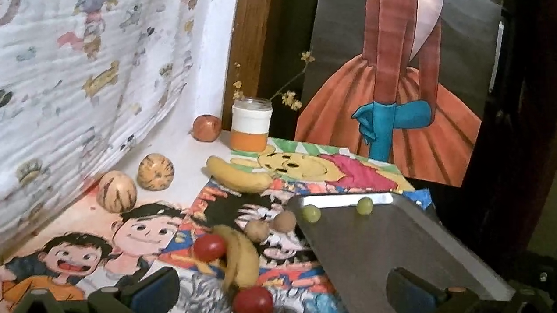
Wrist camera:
Claim one: the dark red fruit at (253, 305) is bigger than the cup. Claim two: the cup is bigger than the dark red fruit at (253, 305). Which claim is false, claim two or claim one?

Claim one

Considering only the banana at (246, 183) and the dark red fruit at (253, 305), is the dark red fruit at (253, 305) in the foreground or the background?

The foreground

Is `depth(the banana) - depth(the dark red fruit at (253, 305))` negative or positive?

Positive

In a largest-first ranking, would it be wrong to place the cup ahead of the dark red fruit at (253, 305)?

No

